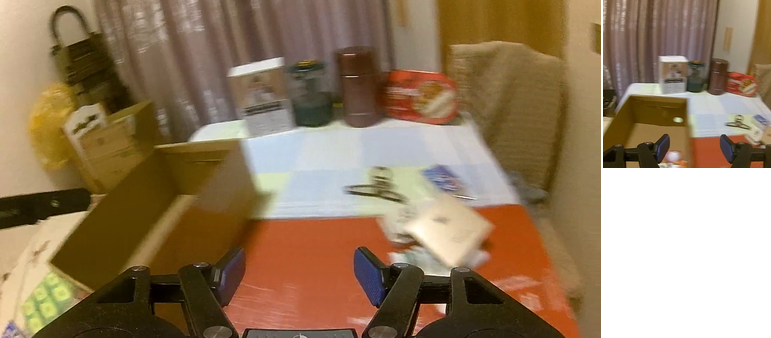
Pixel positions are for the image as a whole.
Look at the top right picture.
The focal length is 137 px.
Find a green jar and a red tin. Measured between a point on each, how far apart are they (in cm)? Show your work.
Green jar: pixel (696, 76), depth ~ 73.0 cm
Red tin: pixel (741, 85), depth ~ 78.9 cm
Difference in the image plane ~ 27.9 cm
Depth difference = 78.9 - 73.0 = 5.9 cm
Straight-line distance = sqrt(difference in the image plane**2 + depth difference**2) = sqrt(27.9**2 + 5.9**2) = 28.5 cm
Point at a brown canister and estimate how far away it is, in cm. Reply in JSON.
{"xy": [719, 78], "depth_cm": 73.4}
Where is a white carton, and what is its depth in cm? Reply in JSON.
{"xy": [673, 76], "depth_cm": 68.4}
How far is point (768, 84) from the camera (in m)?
0.877
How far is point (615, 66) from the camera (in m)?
1.456
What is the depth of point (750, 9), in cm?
72.4
